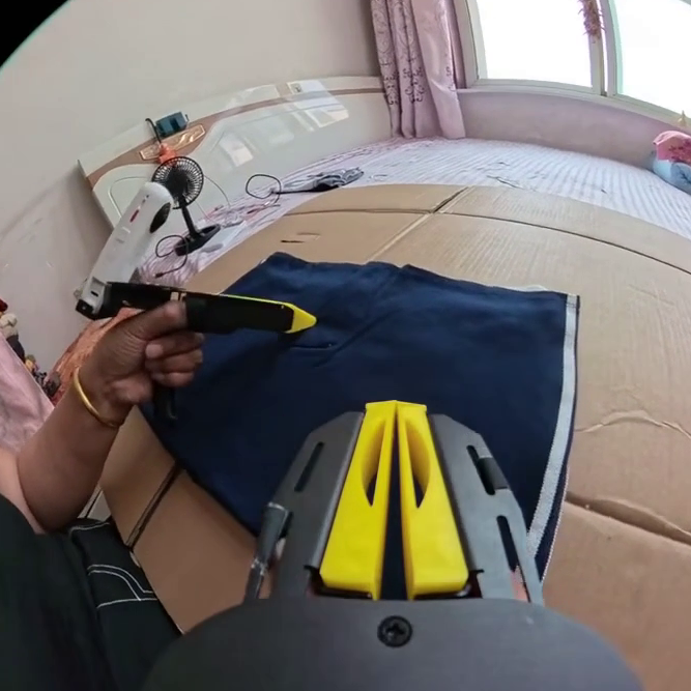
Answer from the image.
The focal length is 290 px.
> How distant is the surface at (471,368) from the surface at (613,259) in mm? A rough figure will do. Digits only.
670
> Under 880mm from the camera, the surface at (312,182)?
no
> Work out how far the surface at (613,201) is from the camera's viewpoint. Use mm. A rough figure will do. Digits only.
1151
> Estimate how far from the lens the surface at (471,368) is. Use mm. A rough figure will do. Digits only.
425
> Any idea how far the surface at (613,201) is from the surface at (599,591) in mm? A rough figure will do. Digits only.
1960
> By how much does the camera's distance to the surface at (144,441) exceed its distance to the surface at (599,591) in mm? A rough figure will do. Digits only.
435
